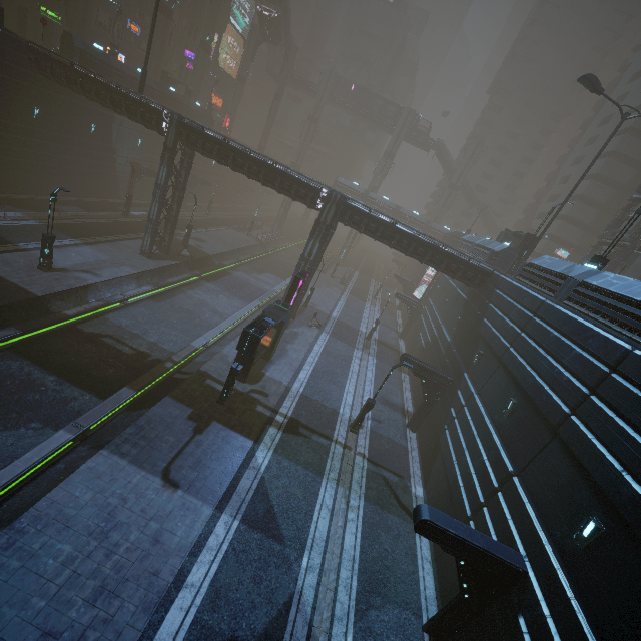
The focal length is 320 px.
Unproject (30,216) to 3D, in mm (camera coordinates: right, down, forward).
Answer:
(-23819, -8516, 26328)

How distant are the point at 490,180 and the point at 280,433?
79.1m

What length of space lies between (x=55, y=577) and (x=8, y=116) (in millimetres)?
33847

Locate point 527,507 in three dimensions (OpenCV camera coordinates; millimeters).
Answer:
(7073, 6388, 10961)

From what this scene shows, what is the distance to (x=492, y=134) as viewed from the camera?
231 feet

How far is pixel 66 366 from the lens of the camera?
16562 mm

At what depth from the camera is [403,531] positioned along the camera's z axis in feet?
49.9

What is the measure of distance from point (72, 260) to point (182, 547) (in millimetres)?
21882

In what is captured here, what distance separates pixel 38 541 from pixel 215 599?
5541mm

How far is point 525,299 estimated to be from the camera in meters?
17.4

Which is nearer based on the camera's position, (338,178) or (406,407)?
(406,407)

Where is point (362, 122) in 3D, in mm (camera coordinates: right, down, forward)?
(9613, -45749, 74125)

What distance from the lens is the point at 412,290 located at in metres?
49.3

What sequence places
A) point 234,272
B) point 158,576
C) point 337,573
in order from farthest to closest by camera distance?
1. point 234,272
2. point 337,573
3. point 158,576

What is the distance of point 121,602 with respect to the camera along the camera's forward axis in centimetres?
909

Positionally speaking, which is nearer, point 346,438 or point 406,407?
point 346,438

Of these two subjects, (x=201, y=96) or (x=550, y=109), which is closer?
(x=201, y=96)

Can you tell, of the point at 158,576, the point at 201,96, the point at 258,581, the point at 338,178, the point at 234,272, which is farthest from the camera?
the point at 201,96

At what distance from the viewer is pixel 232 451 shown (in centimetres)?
1504

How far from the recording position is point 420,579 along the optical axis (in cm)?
1348

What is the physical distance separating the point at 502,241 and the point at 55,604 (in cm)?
3862

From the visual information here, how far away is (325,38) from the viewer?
241 feet

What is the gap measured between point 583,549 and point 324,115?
82.5 m
